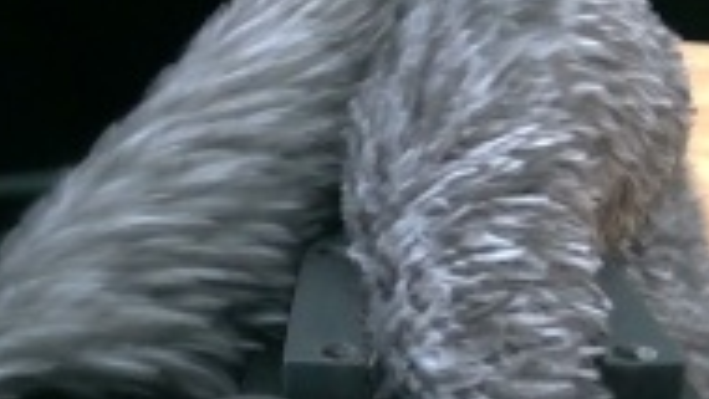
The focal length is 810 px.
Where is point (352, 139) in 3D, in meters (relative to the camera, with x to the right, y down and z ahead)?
(0.000, -0.007, 0.096)

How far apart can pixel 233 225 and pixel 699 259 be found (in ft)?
0.217

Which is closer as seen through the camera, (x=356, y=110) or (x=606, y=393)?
(x=606, y=393)

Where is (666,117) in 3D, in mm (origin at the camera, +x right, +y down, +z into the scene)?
(40, -10, 103)

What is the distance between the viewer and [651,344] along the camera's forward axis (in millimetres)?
76

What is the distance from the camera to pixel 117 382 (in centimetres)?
8.4

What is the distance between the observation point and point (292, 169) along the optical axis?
0.095 metres

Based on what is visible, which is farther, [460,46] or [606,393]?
[460,46]

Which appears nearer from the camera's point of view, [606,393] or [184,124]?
[606,393]

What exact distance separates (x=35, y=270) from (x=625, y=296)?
64 mm

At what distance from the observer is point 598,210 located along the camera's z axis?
0.090 m

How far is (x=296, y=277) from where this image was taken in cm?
9.0

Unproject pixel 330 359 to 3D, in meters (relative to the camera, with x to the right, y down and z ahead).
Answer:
(-0.002, 0.015, 0.076)

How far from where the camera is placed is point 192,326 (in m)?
0.087

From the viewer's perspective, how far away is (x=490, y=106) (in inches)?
3.55

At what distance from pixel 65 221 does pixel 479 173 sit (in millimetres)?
47

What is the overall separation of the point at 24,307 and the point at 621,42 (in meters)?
0.075

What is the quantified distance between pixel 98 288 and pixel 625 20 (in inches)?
2.83

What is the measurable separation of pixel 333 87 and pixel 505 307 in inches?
1.44

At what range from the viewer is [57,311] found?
0.277 feet

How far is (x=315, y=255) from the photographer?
0.093 m
